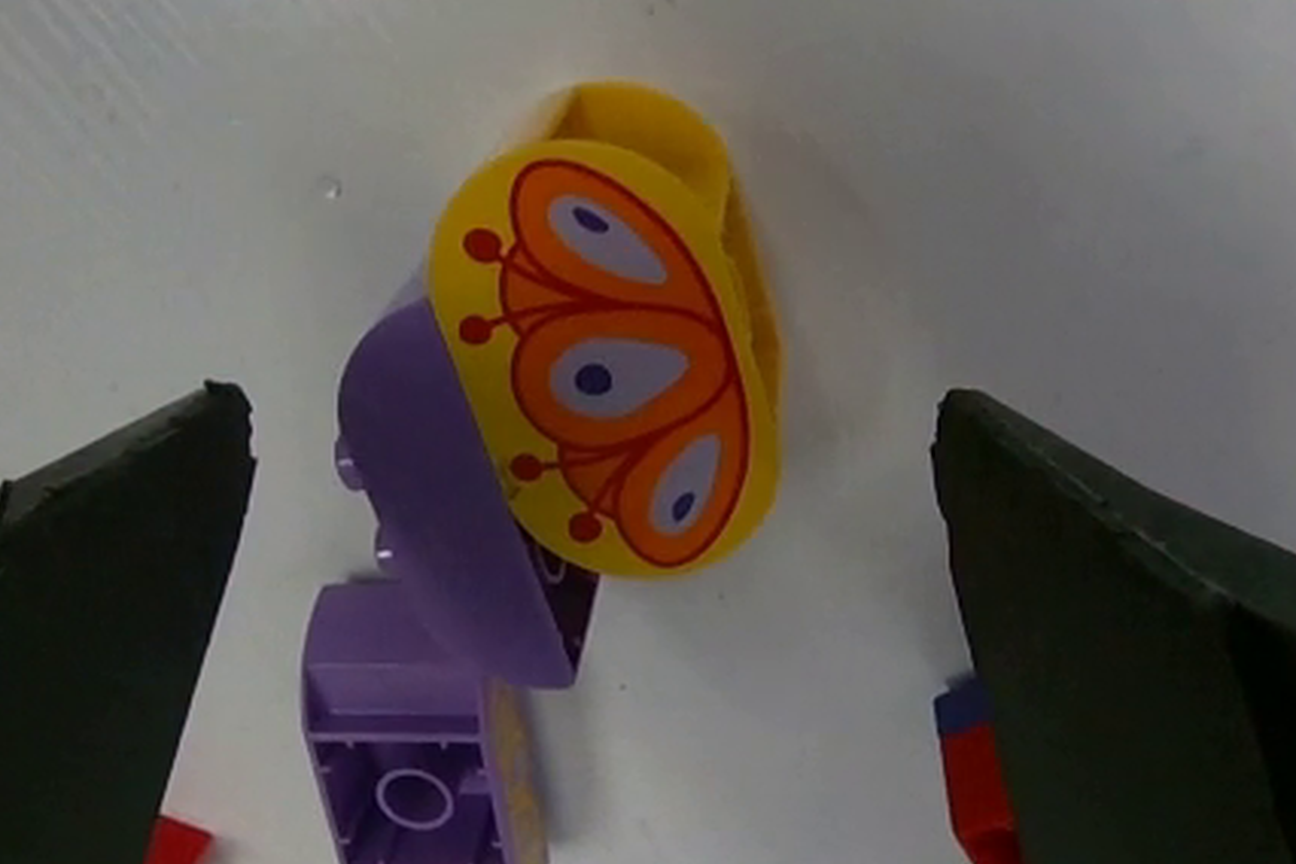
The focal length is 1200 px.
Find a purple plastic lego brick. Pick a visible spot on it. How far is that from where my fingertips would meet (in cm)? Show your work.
Where the fingertips would meet: at (586, 413), depth ~ 14.9 cm
Purple plastic lego brick: at (418, 740), depth ~ 19.2 cm
Forward = object depth - fingertip depth = 19.2 - 14.9 = 4.3 cm
Right of the fingertips ~ -2.9 cm
Down from the fingertips ~ 5.8 cm
Total distance = sqrt(forward**2 + right**2 + down**2) = sqrt(4.3**2 + (-2.9)**2 + 5.8**2) = 7.8 cm
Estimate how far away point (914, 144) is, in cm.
16.9
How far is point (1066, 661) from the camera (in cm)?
10.3
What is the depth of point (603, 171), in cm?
14.4
